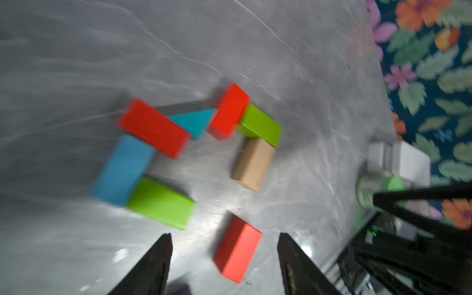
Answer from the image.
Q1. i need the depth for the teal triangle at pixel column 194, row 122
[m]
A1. about 0.177 m

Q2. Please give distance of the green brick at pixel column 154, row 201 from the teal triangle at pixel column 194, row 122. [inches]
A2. about 3.3 in

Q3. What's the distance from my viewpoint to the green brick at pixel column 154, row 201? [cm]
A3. about 15.8 cm

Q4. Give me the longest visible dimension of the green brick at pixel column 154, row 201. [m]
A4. about 0.057 m

